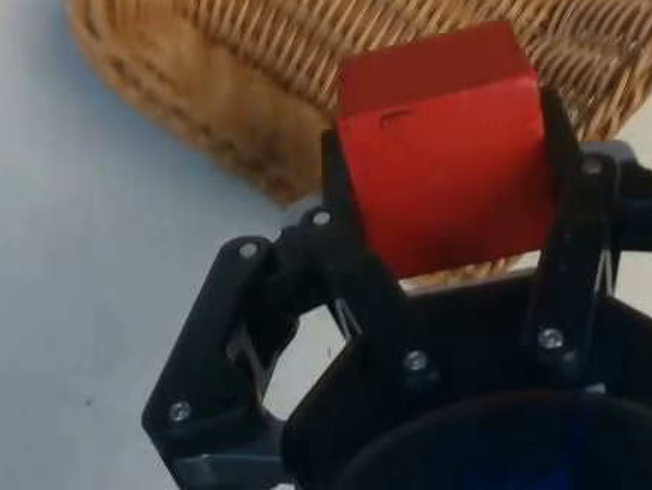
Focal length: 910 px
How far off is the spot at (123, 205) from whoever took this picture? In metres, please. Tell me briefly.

From the lens, the spot at (123, 205) is about 0.39 metres away.

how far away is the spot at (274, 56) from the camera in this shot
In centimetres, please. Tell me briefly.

Looking through the camera, the spot at (274, 56) is about 37 centimetres away.

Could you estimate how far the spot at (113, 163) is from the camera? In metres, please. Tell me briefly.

The spot at (113, 163) has a depth from the camera of 0.39 metres.

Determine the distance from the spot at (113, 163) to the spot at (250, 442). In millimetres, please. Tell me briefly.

Between the spot at (113, 163) and the spot at (250, 442), the distance is 258 millimetres.

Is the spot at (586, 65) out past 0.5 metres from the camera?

no

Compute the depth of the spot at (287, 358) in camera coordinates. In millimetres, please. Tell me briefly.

In this image, the depth of the spot at (287, 358) is roughly 433 millimetres.

